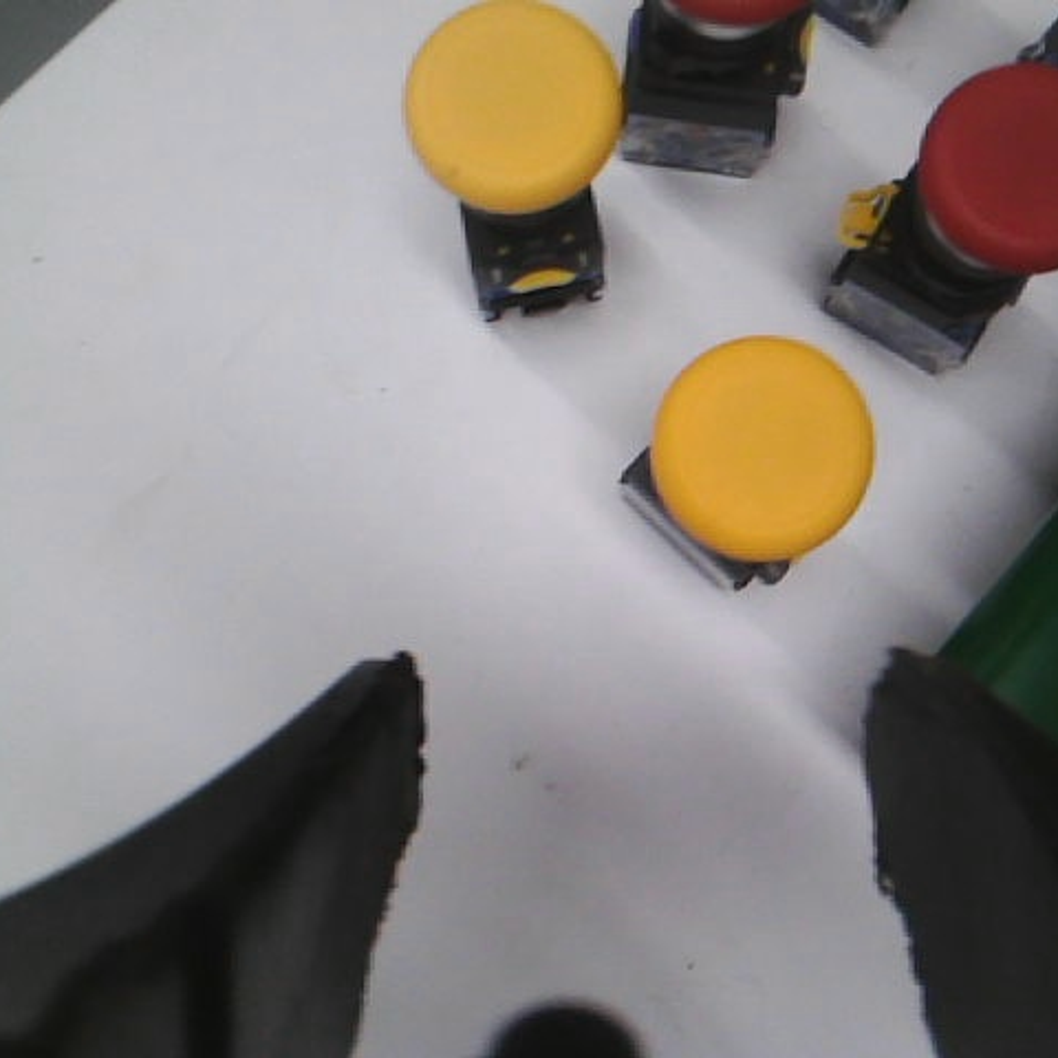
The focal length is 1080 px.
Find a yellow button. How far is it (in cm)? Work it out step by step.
Position in the image: (510, 87)
Opposite edges: (406, 106), (622, 106)
Span in pixels = 622 - 406 = 216 px
Real span ≈ 3.7 cm
Distance = focal length · real span / span in pixels = 1080 · 3.7 / 216 = 18.5 cm
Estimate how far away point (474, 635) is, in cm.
24.8
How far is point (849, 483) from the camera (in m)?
0.182
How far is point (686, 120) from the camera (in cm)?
24.3
